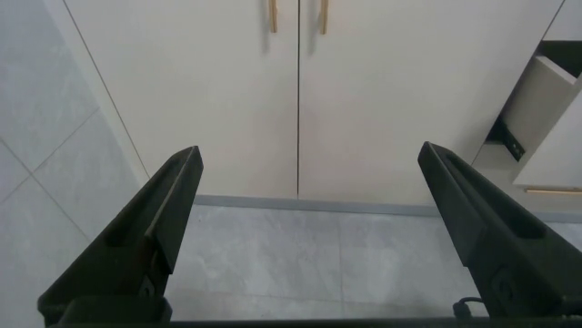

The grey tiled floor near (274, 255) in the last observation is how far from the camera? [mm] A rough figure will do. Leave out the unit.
807
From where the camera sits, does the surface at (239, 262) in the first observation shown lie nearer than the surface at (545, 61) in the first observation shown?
nope
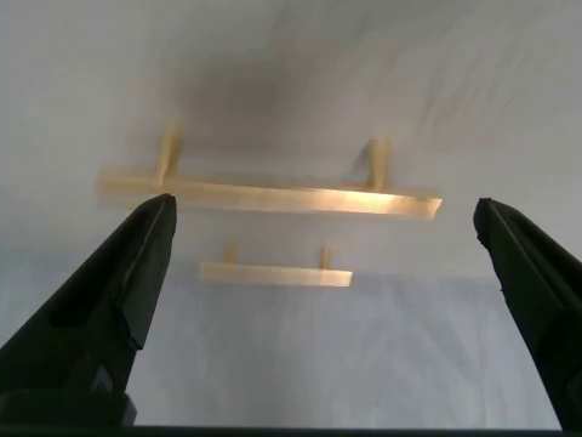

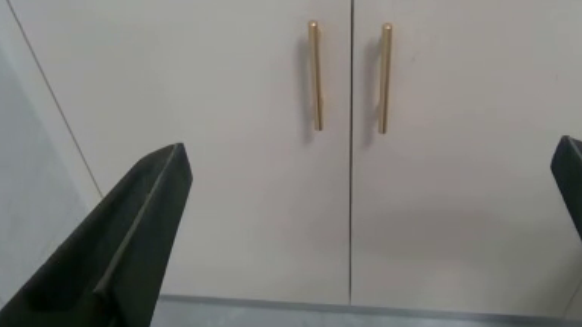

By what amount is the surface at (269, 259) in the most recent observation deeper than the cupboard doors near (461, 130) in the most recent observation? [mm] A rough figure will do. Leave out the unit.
247
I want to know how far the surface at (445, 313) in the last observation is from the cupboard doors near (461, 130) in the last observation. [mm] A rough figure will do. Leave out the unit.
537
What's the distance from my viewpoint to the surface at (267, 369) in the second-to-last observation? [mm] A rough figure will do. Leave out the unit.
545
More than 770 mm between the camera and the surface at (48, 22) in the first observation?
nope
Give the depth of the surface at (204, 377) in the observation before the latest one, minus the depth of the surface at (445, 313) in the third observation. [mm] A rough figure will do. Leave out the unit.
-471
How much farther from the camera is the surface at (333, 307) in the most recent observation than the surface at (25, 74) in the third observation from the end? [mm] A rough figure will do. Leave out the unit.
565
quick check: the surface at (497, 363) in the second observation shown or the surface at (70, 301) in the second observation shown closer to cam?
surface at (70, 301) in the second observation shown
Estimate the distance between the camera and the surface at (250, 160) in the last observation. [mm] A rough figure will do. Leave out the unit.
725
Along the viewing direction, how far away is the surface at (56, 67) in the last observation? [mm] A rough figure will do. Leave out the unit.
659
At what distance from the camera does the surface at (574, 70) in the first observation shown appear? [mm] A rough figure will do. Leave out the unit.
526
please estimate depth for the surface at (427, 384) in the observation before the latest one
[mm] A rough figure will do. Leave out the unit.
537
